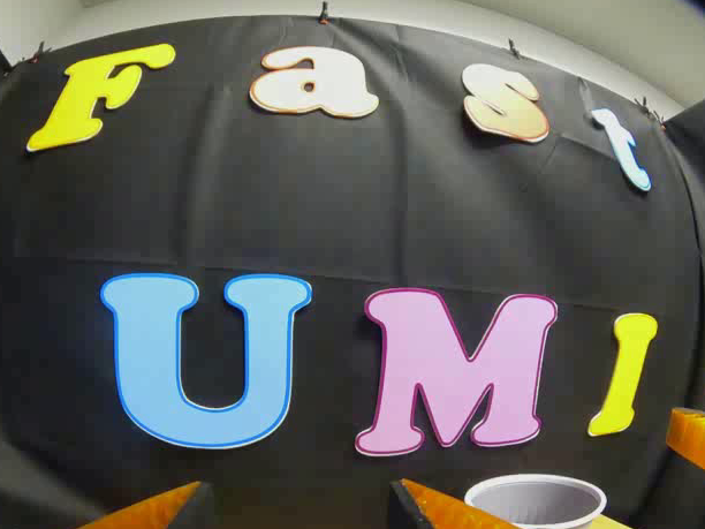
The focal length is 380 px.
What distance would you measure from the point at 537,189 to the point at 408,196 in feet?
0.834

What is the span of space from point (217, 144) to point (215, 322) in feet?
0.978

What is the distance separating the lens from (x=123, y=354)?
0.432 meters

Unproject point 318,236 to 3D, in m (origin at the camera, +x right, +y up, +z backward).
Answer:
(-0.046, 0.044, -0.507)

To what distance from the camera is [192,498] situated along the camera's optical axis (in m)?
0.103

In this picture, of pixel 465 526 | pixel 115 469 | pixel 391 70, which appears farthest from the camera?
pixel 391 70

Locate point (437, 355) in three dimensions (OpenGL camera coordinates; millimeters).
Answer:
(125, -145, -508)

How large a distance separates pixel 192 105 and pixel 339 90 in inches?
9.26

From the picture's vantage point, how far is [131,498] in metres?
0.403

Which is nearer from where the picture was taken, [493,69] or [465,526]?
[465,526]

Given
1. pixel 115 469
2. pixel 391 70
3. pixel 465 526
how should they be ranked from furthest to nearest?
pixel 391 70
pixel 115 469
pixel 465 526

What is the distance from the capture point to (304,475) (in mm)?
462

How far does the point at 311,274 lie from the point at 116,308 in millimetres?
284

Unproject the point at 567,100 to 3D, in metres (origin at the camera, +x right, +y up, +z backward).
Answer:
(0.503, 0.444, -0.662)

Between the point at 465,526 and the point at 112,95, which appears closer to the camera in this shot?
the point at 465,526

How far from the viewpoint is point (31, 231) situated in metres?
0.428

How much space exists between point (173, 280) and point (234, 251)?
0.096m

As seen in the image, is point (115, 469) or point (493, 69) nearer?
point (115, 469)

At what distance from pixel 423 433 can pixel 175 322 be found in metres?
0.408

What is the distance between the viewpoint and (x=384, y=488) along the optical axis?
0.481m

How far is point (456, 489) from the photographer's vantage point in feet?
1.639

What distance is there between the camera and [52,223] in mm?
437

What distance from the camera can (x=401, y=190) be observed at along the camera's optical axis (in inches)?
21.11
